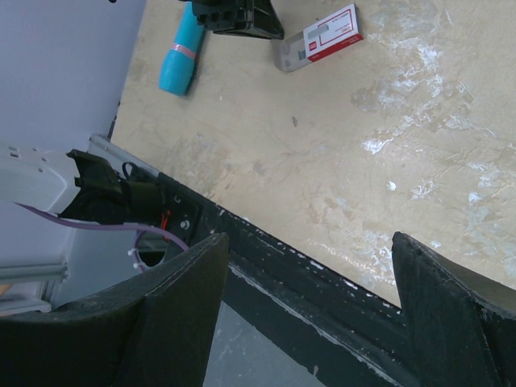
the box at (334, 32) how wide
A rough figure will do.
4 cm

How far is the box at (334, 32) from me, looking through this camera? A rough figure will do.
38 cm

